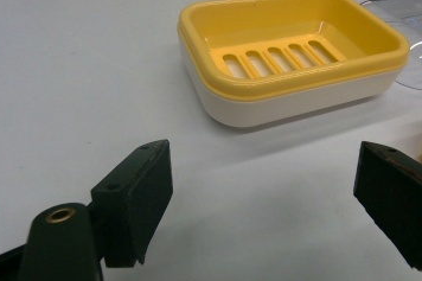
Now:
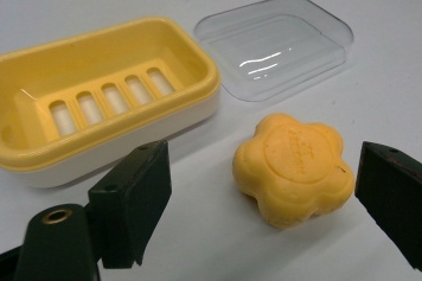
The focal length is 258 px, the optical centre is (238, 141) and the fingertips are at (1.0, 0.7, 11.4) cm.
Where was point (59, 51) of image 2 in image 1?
[244, 7]
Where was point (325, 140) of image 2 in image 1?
out of view
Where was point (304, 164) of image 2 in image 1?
out of view
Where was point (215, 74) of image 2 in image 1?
[406, 44]
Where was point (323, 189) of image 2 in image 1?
out of view
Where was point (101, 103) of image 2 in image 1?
[271, 62]
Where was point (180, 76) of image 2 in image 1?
[345, 51]
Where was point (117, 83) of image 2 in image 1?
[283, 48]
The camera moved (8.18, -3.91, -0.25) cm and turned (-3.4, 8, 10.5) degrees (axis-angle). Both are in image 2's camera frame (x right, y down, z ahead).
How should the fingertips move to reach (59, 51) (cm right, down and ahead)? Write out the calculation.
Same point in image 1: (244, 7)
Lens distortion: small
Without the rotation = (244, 7) rotated by (3.4, -8, -10.5) degrees = (180, -10)
Shift in x = 180 − 59 = 121 px
Pixels from centre = 180 − 238 = -58 px
Depth = (focal length × move right − pixels from centre × move ahead) ÷ shift = (258 × 8.18 − (-58) × (-0.25)) ÷ 121 = (2110.44 − 14.5) ÷ 121 = 2095.94 ÷ 121 = 17.3 cm
Right of the camera = (x − centre x) × depth ÷ focal length = (59 − 238) × 17.3 ÷ 258 = -12.0 cm
Down from the camera = (y − centre y) × depth ÷ focal length = (51 − 141) × 17.3 ÷ 258 = -6.0 cm
From the fingertips = (right, down, depth) − fingertips = (-12.0, -6.0, 17.3) − (1.0, 0.7, 11.4) = (-13.0, -6.7, 5.9) cm
Would closing now pinch that exact spot? no
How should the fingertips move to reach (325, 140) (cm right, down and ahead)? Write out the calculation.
Same point in image 1: out of view, so can't triangulate
Depth ≈ 14.0 cm
Right of the camera = (x − centre x) × depth ÷ focal length = (325 − 238) × 14.0 ÷ 258 = 4.7 cm
Down from the camera = (y − centre y) × depth ÷ focal length = (140 − 141) × 14.0 ÷ 258 = -0.1 cm
From the fingertips = (right, down, depth) − fingertips = (4.7, -0.1, 14.0) − (1.0, 0.7, 11.4) = (3.7, -0.8, 2.6) cm
Would closing now pinch that exact spot? no
